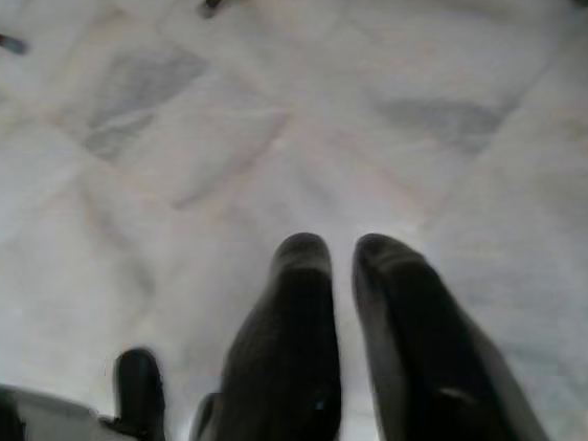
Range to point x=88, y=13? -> 82.0 centimetres.
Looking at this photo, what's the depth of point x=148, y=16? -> 80.4 centimetres.
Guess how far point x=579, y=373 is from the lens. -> 55.8 centimetres.
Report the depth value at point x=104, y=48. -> 80.0 centimetres.
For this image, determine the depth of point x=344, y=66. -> 76.1 centimetres.
